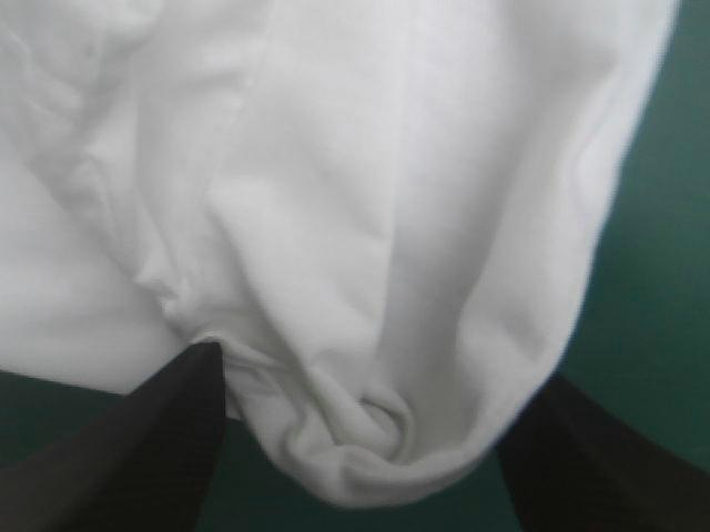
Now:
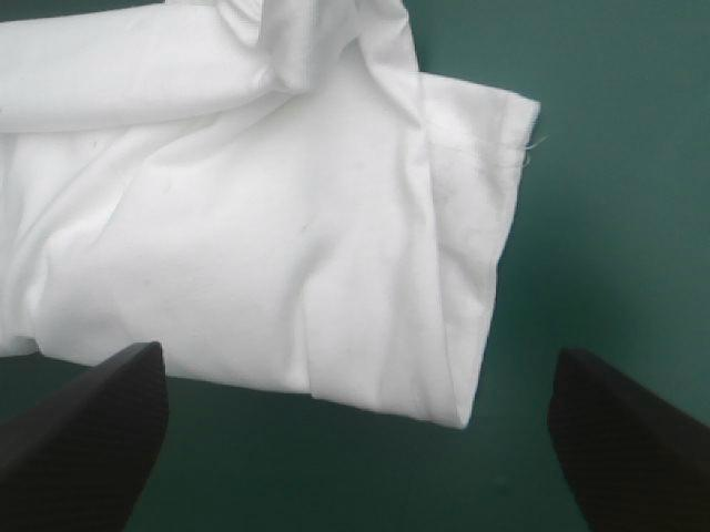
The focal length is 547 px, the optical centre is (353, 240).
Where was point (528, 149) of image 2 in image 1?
out of view
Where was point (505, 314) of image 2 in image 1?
out of view
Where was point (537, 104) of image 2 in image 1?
out of view
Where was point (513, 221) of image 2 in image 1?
out of view
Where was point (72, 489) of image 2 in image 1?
on the gripper
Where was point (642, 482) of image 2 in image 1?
on the gripper
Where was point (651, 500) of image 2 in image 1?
on the gripper
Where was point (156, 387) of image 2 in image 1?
on the gripper
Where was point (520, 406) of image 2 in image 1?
out of view
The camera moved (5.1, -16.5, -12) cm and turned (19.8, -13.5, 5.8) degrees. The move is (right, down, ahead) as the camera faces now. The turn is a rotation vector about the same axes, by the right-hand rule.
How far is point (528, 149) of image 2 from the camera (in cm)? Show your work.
Same point in image 1: out of view, so can't triangulate
Depth ~ 19.0 cm
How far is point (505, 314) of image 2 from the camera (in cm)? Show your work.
Same point in image 1: out of view, so can't triangulate
Depth ~ 19.4 cm
